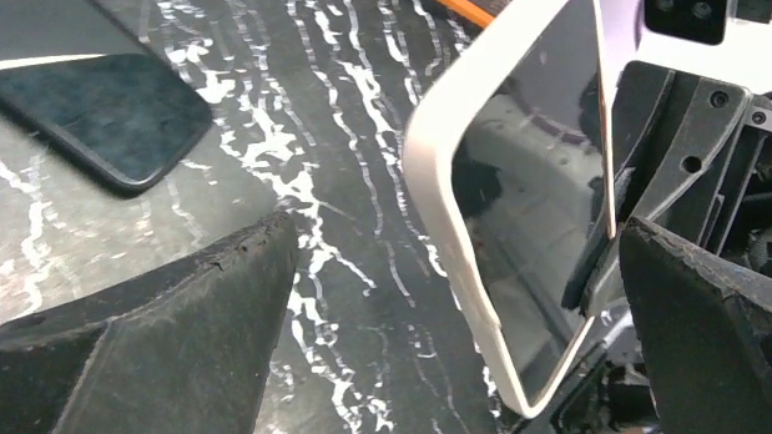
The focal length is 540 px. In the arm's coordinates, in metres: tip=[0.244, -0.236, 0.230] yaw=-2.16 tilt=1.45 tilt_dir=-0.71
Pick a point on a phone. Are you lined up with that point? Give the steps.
Phone: pixel (44, 53)
Going straight down, the gripper lands at: (456, 225)
Error right in the picture ~ -0.094 m
Error up in the picture ~ 0.123 m
Picture right, in the arm's axes = (cos(yaw), sin(yaw)) = (cos(-2.16), sin(-2.16)) = (-0.556, -0.831)
Picture up, in the arm's axes = (-sin(yaw), cos(yaw)) = (0.831, -0.556)
Move = error right * picture right + error up * picture up = -0.094 * (-0.556, -0.831) + 0.123 * (0.831, -0.556) = (0.154, 0.010) m
Goal = tip + move = (0.244, -0.236) + (0.154, 0.010) = (0.398, -0.226) m
Length of the move = sqrt(0.154**2 + 0.010**2) = 0.154 m
Lined up (within 0.02 m)? 0.154 >= 0.02, so no
